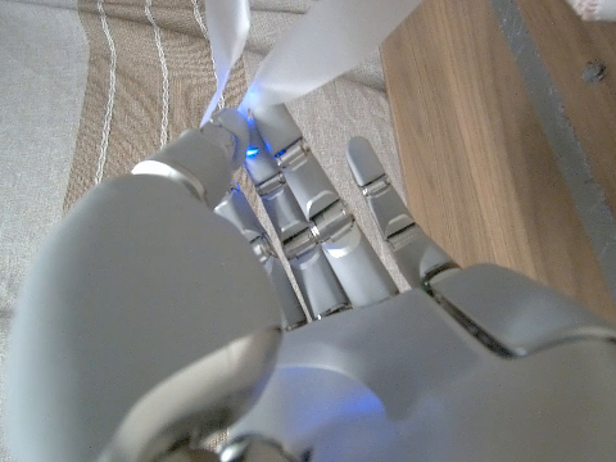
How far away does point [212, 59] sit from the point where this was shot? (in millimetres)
Around 570 mm.
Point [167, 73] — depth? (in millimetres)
Around 563 mm.
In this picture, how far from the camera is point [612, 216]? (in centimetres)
Around 17.3 cm.
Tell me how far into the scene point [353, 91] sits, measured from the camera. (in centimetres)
Around 55.6 cm.
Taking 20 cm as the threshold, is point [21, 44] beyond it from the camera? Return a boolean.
True
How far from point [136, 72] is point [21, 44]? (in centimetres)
Around 26.9 cm.
